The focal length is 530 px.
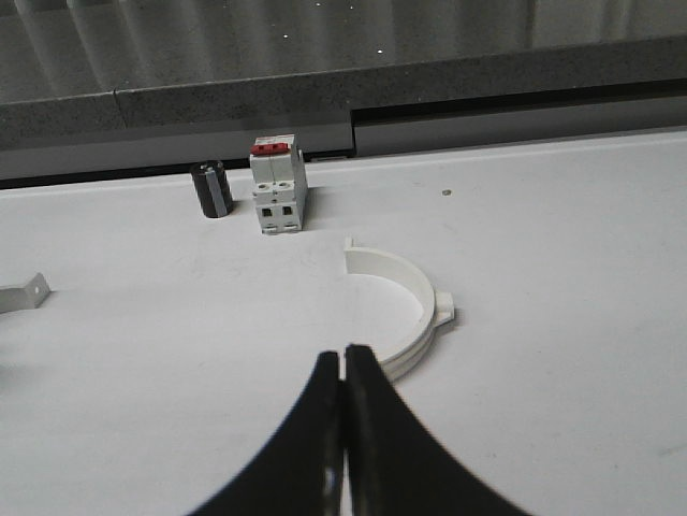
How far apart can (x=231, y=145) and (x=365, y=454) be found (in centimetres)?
52.6

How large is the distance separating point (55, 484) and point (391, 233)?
0.283 metres

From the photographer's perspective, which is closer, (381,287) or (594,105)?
(381,287)

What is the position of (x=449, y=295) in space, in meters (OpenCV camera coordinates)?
(0.070, 0.032, 0.341)

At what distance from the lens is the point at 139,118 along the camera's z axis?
538 mm

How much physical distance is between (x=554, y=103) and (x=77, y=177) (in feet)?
1.717

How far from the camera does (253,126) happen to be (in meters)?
0.556

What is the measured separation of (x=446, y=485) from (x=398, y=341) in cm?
27.3

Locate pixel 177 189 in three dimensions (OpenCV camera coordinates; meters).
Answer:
(-0.168, -0.058, 0.549)

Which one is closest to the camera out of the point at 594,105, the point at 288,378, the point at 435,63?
the point at 288,378

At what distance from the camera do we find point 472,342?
328 mm

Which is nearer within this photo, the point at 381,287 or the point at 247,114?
the point at 381,287

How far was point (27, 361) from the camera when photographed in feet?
1.183

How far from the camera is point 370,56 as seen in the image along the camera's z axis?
1.713 ft

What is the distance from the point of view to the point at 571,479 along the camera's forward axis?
0.816 ft

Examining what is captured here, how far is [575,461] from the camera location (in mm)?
256

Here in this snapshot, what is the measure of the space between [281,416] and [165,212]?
28.3 cm

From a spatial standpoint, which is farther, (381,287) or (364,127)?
(364,127)

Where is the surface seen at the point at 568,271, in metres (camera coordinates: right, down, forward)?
(0.160, 0.018, 0.373)

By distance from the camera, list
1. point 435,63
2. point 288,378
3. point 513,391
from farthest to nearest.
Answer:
1. point 435,63
2. point 288,378
3. point 513,391

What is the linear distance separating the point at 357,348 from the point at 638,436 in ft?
0.722

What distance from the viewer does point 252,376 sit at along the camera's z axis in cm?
32.6

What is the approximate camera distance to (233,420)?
0.982 ft
